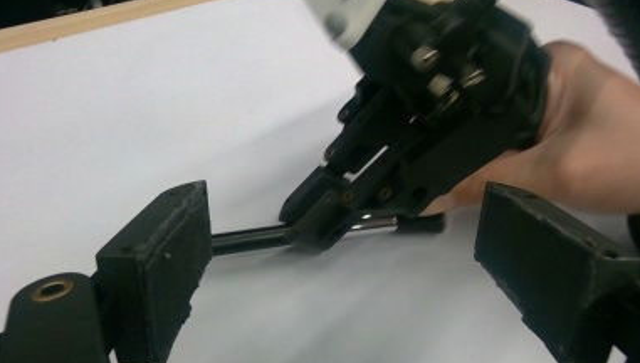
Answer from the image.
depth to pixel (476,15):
12 cm
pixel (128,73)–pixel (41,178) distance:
13 cm
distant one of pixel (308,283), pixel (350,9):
pixel (308,283)
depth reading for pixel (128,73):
32 cm
